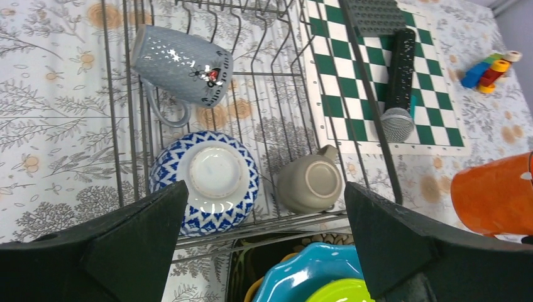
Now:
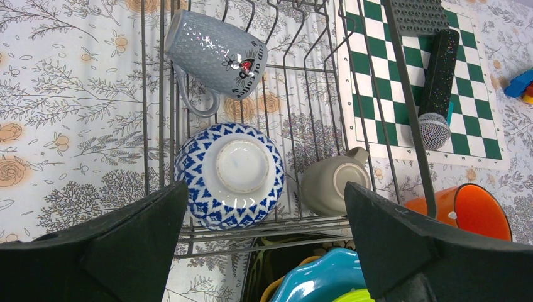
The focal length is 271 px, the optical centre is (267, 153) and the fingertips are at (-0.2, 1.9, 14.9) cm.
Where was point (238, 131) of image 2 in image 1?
[210, 139]
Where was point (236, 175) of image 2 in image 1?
[210, 181]
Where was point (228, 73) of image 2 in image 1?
[196, 84]
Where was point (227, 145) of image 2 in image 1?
[200, 153]
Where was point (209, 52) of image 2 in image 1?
[175, 64]
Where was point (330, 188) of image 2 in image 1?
[303, 186]
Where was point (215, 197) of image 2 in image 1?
[191, 205]
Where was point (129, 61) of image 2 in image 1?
[97, 77]
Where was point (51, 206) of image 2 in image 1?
[24, 229]
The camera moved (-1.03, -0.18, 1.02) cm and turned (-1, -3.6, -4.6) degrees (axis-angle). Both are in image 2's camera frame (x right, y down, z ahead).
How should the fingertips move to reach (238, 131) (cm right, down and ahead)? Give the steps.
Same point in image 1: (210, 139)
Lens distortion: small
Without the rotation = (210, 139) rotated by (1, 3.6, 4.6) degrees = (229, 131)
Parallax in x = 229 − 238 = -9 px, too small to triangulate
Depth by eye ≈ 25.8 cm
Right of the camera = (x − centre x) × depth ÷ focal length = (238 − 267) × 25.8 ÷ 271 = -2.8 cm
Down from the camera = (y − centre y) × depth ÷ focal length = (131 − 153) × 25.8 ÷ 271 = -2.1 cm
Offset = (right, down, depth) − fingertips = (-2.8, -2.1, 25.8) − (-0.2, 1.9, 14.9) = (-2.6, -4.0, 10.9) cm
Between the fingers? no
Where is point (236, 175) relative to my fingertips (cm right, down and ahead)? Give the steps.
Same point in image 1: (210, 181)
Lens distortion: small
Without the rotation = (210, 181) rotated by (1, 3.6, 4.6) degrees = (226, 172)
Parallax in x = 226 − 236 = -10 px
Pixels from centre = 226 − 267 = -41 px
Depth = (focal length × move right − pixels from centre × move ahead) ÷ parallax = (271 × (-1.03) − (-41) × 1.02) ÷ (-10) = (-279.13 − (-41.82)) ÷ (-10) = -237.31 ÷ (-10) = 23.7 cm
Right of the camera = (x − centre x) × depth ÷ focal length = (236 − 267) × 23.7 ÷ 271 = -2.7 cm
Down from the camera = (y − centre y) × depth ÷ focal length = (175 − 153) × 23.7 ÷ 271 = 1.9 cm
Offset = (right, down, depth) − fingertips = (-2.7, 1.9, 23.7) − (-0.2, 1.9, 14.9) = (-2.5, 0.0, 8.8) cm
Between the fingers? no
